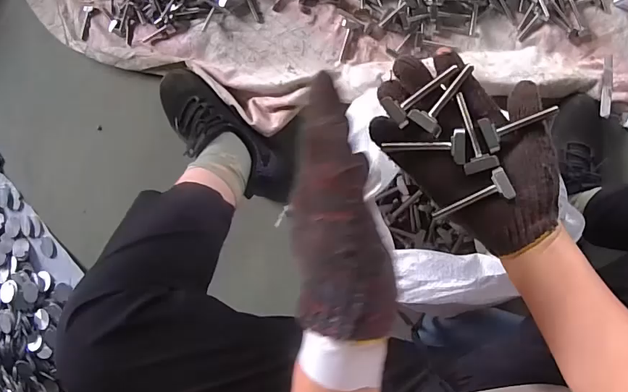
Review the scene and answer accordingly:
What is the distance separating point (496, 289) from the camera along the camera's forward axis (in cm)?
38.7

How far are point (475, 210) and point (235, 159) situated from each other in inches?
13.17

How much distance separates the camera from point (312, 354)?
0.796 ft

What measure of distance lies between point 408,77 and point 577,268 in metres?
0.187

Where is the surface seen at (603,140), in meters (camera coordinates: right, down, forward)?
(0.413, -0.090, 0.543)

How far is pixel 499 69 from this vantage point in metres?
0.556

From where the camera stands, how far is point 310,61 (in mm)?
632

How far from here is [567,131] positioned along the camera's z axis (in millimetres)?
534

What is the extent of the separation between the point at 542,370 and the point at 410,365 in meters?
0.130

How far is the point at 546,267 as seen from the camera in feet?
0.920

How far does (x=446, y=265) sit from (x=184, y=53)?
50.6cm

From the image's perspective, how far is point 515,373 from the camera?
0.344 m

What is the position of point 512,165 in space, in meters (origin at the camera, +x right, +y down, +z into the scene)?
(0.141, -0.024, 0.295)

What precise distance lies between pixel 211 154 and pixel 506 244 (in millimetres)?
379

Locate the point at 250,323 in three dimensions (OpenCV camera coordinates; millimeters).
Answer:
(-60, 112, 385)

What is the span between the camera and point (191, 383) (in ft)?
1.058

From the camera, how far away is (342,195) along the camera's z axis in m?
0.213
